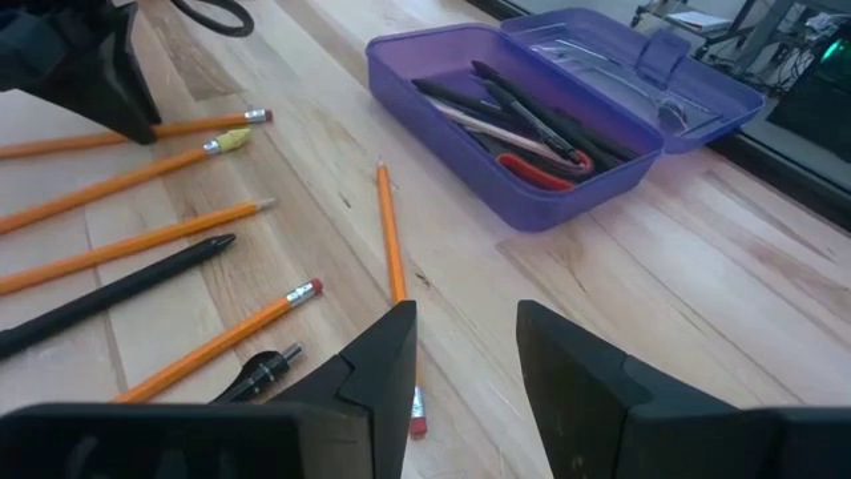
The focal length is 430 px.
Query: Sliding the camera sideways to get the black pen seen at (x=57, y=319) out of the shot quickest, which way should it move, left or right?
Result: Right.
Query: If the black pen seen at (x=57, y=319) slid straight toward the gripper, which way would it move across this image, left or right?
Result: Right.
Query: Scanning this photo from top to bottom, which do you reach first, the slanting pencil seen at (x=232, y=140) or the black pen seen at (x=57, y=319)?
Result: The slanting pencil.
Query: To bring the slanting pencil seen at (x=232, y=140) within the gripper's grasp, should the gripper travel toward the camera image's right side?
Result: No.
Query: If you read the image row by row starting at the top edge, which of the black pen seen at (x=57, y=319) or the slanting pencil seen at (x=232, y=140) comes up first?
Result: The slanting pencil.
